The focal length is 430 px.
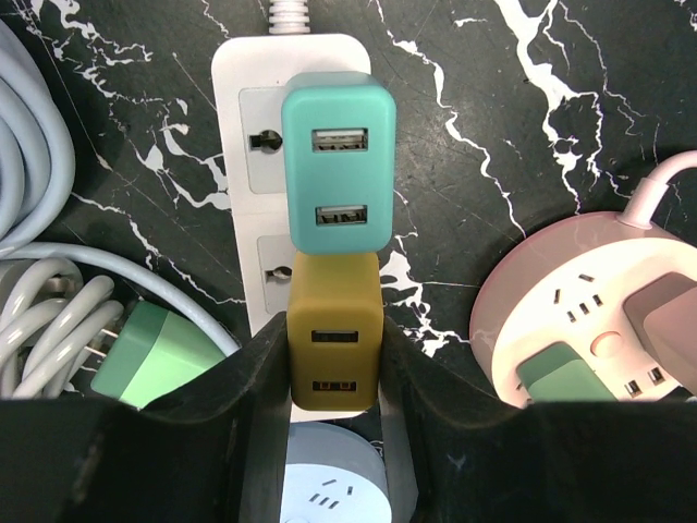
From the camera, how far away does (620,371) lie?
20.1cm

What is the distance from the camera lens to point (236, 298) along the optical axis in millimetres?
199

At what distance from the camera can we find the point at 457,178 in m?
0.181

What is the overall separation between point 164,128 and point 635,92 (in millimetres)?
186

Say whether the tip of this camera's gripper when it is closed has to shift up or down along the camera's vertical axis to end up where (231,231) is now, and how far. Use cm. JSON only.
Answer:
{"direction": "up", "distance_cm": 3.3}

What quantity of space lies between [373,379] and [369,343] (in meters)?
0.013

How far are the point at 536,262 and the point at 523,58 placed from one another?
0.081 meters

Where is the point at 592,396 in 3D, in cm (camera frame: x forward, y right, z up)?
(16.3, 9.7, -5.1)

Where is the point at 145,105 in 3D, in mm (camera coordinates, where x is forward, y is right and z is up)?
(157, -72, 59)

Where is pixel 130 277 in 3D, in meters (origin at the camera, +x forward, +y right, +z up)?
(0.180, -0.089, -0.005)

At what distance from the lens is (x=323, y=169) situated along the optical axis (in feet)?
0.318

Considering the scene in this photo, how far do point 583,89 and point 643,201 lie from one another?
0.052 m

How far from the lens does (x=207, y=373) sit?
9.1 centimetres

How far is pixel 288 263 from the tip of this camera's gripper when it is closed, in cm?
2.8

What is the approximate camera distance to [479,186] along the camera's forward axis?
183 millimetres

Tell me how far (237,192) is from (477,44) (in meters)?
0.103

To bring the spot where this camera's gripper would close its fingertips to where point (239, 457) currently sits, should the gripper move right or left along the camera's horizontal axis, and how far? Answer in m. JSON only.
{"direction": "left", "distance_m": 0.017}

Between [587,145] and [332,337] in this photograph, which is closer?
[332,337]

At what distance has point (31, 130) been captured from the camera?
5.05 inches

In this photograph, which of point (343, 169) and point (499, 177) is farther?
point (499, 177)

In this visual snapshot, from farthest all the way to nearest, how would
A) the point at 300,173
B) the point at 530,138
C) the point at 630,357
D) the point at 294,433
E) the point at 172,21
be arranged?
the point at 294,433 > the point at 630,357 > the point at 530,138 > the point at 172,21 > the point at 300,173

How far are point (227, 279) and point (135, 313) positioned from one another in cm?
4.0

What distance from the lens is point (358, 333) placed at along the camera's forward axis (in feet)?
0.373

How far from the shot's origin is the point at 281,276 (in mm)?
161

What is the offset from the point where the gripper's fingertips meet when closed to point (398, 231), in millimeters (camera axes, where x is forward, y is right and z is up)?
(40, 27, 33)

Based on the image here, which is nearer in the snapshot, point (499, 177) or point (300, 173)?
point (300, 173)

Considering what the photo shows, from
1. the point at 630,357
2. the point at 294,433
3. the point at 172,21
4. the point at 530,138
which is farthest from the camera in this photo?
the point at 294,433
